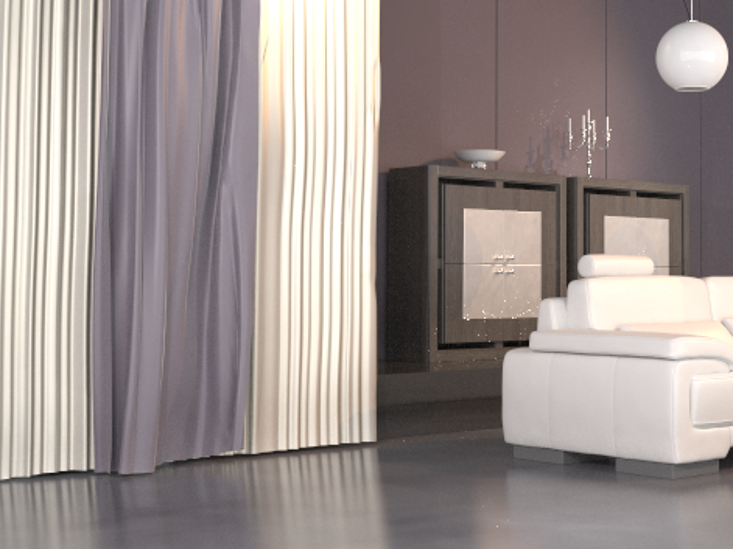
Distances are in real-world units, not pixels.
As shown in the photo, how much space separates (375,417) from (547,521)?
2.13m

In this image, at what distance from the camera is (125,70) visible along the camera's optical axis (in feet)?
17.6

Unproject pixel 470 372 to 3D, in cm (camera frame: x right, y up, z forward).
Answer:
(52, -49, 685)

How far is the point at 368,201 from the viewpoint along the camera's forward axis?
20.6 feet

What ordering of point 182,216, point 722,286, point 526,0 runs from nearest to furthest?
point 182,216
point 722,286
point 526,0

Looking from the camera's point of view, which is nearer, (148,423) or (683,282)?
(148,423)

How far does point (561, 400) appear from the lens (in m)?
5.50

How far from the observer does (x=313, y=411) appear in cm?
608

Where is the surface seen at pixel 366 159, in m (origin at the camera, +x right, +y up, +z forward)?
(0.00, 0.52, 6.28)

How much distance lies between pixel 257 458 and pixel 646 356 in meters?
1.70

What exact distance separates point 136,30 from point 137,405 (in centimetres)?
144

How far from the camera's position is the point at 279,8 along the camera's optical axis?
5960mm

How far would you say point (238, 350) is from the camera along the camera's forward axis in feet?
18.5

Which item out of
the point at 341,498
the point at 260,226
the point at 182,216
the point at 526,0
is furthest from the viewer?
the point at 526,0

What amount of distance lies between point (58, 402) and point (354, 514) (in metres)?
1.48

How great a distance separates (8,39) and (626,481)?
281 centimetres

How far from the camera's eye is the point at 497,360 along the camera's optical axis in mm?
7727

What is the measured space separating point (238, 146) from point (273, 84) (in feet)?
1.40

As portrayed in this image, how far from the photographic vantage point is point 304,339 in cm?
606

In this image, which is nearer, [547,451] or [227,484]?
[227,484]

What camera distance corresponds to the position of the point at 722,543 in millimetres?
3844

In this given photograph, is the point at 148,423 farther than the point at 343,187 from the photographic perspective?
No

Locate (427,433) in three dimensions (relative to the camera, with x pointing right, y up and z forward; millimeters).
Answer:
(295, -762, 6677)
